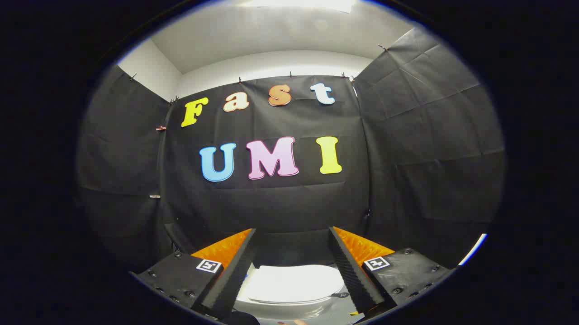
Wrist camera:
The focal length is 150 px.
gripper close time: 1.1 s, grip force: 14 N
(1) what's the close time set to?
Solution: The gripper close time is 1.1 s.
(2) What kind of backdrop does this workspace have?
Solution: It's closed in by black fabric curtains, with pale walls and a ceiling visible above them.
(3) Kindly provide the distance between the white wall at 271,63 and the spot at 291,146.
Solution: 1422 millimeters.
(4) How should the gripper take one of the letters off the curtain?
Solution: Pinch it lightly by its edges and ease it off slowly so neither the letter nor the curtain gets pulled out of shape.
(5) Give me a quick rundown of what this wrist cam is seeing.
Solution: It's a round fisheye view of an area enclosed by black curtains, with colorful cutout letters on the back one. Two gripper fingers with orange parts and square black-and-white markers reach in from the bottom. A bright white surface shows between them.
